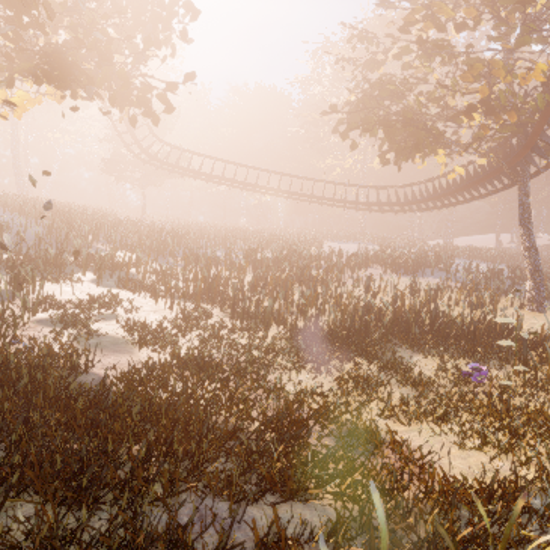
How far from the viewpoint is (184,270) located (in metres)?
19.5

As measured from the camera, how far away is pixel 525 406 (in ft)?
31.5

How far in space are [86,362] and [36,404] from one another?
2362 mm

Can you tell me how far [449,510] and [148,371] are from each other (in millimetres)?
5555

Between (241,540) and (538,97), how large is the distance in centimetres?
1813

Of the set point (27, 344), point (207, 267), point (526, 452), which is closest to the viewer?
point (526, 452)

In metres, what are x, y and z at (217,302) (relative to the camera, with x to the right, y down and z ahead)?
(-1.98, 0.96, 17.25)

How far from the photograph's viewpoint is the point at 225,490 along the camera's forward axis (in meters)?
5.70

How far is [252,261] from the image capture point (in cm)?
2420

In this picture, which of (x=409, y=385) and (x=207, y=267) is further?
(x=207, y=267)

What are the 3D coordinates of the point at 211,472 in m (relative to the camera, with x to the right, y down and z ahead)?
(-0.76, 2.43, 6.03)

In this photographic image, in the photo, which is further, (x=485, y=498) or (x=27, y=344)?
(x=27, y=344)

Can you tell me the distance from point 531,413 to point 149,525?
6941 millimetres

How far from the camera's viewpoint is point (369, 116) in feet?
69.0

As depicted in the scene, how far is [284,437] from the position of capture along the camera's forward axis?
6.93 m

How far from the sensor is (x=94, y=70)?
13.9 meters

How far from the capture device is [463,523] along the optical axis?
5670mm

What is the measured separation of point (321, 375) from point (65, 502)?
6.70 m

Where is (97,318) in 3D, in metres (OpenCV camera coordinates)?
(-4.85, 1.20, 13.51)

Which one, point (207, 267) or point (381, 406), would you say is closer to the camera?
point (381, 406)

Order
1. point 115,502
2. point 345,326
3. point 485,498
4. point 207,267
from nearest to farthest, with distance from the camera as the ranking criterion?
point 115,502, point 485,498, point 345,326, point 207,267

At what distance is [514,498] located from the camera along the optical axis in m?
5.44

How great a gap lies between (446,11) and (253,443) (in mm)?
17004
